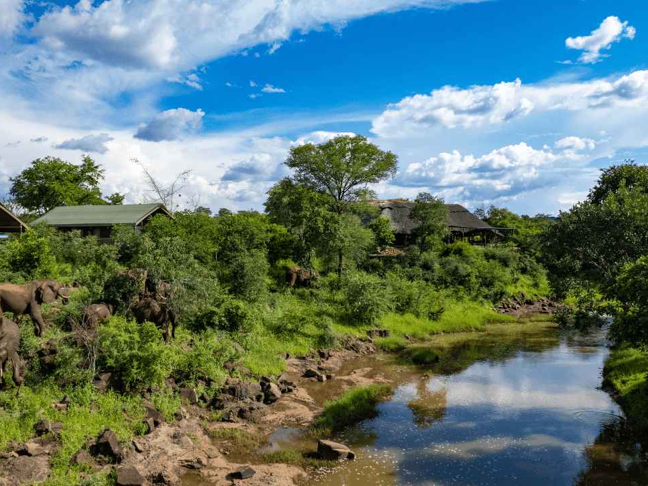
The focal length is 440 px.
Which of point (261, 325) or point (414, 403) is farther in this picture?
point (261, 325)

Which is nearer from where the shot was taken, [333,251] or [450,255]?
[333,251]

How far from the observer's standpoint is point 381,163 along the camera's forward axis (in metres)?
50.1

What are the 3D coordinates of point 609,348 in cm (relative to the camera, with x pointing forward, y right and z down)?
(3149, 1970, 730)

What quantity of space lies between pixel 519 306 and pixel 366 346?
2476 centimetres

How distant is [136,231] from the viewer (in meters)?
35.7

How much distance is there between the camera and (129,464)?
1336 centimetres

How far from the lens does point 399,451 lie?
16.2 meters

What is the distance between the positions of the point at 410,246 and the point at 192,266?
30.3 meters

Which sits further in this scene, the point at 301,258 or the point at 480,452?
the point at 301,258

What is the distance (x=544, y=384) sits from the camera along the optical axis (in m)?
24.1

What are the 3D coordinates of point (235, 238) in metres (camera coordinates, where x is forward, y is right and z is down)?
(35.41, -7.11, -0.35)

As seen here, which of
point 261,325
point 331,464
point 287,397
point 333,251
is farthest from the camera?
point 333,251

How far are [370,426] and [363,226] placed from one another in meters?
37.9

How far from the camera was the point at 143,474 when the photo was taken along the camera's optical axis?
13.2 meters

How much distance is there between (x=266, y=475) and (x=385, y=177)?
40.5 meters

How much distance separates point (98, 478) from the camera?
1230cm

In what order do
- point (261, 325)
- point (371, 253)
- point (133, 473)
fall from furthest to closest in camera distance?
point (371, 253)
point (261, 325)
point (133, 473)

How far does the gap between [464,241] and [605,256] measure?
35.8 metres

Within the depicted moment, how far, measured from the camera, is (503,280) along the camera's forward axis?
166 ft

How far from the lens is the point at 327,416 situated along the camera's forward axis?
18742 millimetres

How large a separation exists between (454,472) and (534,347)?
2133 centimetres

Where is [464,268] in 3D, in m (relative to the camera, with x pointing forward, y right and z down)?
(47.15, 14.71, 2.66)
